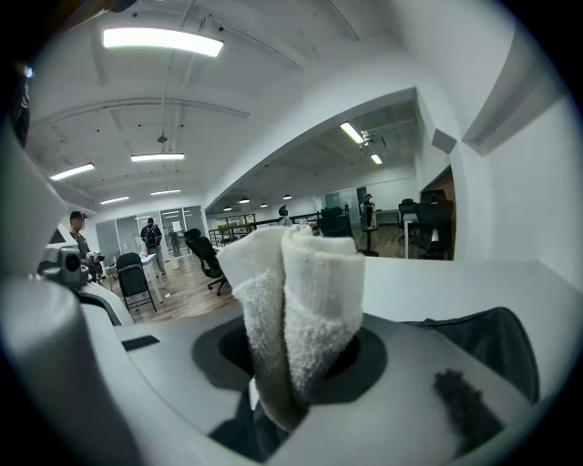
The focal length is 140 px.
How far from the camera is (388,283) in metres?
0.392

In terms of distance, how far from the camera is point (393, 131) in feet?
8.107

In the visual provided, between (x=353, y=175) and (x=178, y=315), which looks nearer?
(x=178, y=315)

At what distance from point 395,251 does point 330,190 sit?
11.158 ft

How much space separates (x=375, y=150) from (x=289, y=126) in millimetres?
3464

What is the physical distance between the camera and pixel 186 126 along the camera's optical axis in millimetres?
2310

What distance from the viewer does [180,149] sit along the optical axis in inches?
124.43

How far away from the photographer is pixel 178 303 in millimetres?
1694

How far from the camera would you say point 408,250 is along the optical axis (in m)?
2.384

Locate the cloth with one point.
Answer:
[296, 304]

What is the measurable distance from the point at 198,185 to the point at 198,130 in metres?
3.367

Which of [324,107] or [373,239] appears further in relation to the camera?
[373,239]

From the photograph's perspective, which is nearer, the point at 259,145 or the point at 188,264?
the point at 259,145

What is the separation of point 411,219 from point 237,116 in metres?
4.187

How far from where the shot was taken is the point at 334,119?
53.80 inches

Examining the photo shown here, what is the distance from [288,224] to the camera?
2.205 metres

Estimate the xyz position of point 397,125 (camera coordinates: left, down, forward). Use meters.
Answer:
(-2.337, -2.447, 2.142)

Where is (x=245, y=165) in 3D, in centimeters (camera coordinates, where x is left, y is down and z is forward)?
(107.9, -155.8, 281.8)

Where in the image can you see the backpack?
(486, 341)
